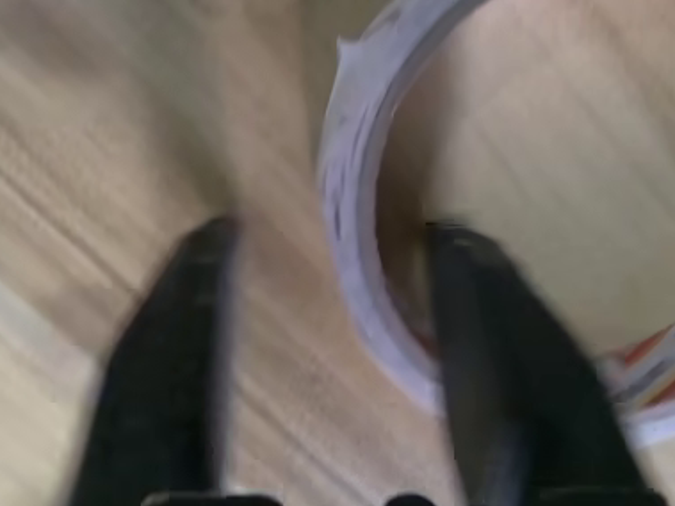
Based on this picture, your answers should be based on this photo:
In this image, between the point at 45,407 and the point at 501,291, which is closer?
the point at 501,291

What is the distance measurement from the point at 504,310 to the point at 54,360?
7.8 centimetres

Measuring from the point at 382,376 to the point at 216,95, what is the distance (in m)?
0.06

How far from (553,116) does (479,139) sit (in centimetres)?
1.2

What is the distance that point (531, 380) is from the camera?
0.09 meters

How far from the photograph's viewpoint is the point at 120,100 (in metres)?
0.11

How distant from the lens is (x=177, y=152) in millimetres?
111

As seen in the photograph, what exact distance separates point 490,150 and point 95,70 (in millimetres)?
64

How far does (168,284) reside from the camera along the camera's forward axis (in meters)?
0.10

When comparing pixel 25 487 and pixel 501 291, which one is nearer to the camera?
pixel 501 291

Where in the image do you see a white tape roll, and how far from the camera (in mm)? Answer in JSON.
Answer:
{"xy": [355, 187], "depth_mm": 102}

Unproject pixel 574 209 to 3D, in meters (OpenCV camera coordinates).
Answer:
(0.039, -0.007, 0.119)

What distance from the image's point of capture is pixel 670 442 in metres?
0.14

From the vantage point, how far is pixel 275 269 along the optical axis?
11.9cm

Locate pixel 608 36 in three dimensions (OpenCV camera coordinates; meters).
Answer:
(0.041, -0.033, 0.109)

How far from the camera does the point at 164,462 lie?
0.242 feet

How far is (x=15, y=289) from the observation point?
11.7cm
